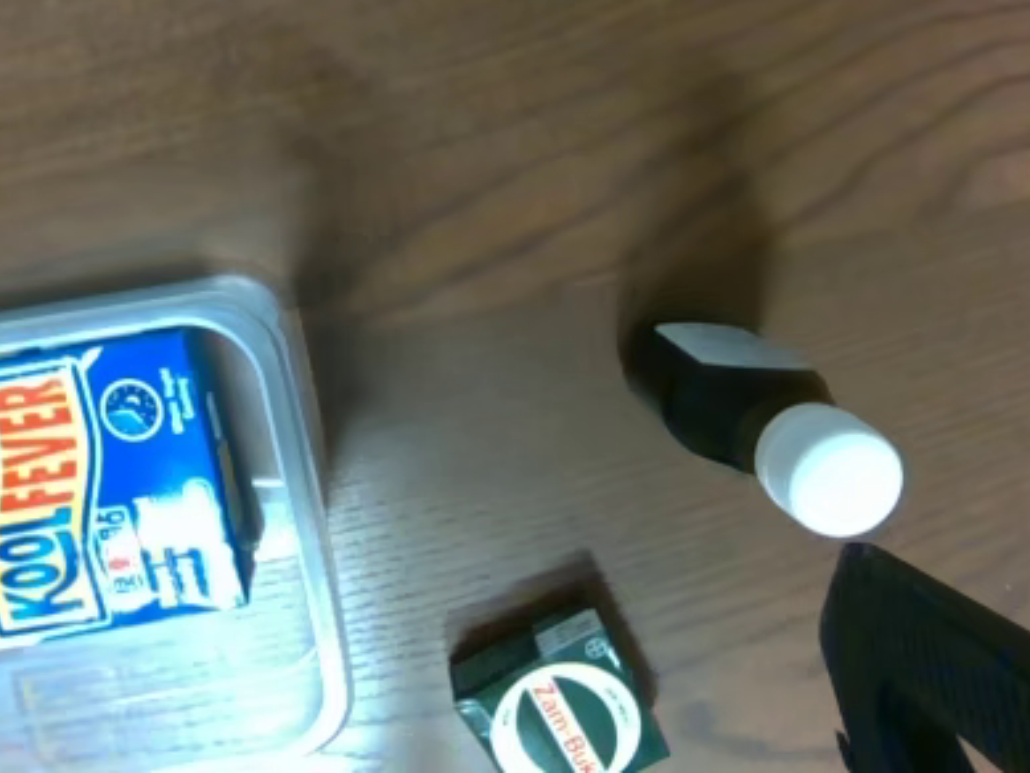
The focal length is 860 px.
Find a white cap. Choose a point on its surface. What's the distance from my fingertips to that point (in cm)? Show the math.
Where the fingertips would meet: pixel (395, 608), depth ≈ 9.5 cm
White cap: pixel (824, 464), depth ≈ 21.0 cm
Forward = object depth - fingertip depth = 21.0 - 9.5 = 11.5 cm
Right of the fingertips ≈ 10.5 cm
Down from the fingertips ≈ 0.7 cm
Total distance = √(forward² + right² + down²) = √(11.5² + 10.5² + 0.7²) = 15.6 cm
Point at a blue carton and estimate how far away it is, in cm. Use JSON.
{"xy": [48, 451], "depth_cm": 28.8}
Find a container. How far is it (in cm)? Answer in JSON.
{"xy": [207, 692], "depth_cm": 34.2}
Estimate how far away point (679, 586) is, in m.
0.337
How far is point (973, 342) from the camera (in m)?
0.321
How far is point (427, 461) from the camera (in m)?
0.326
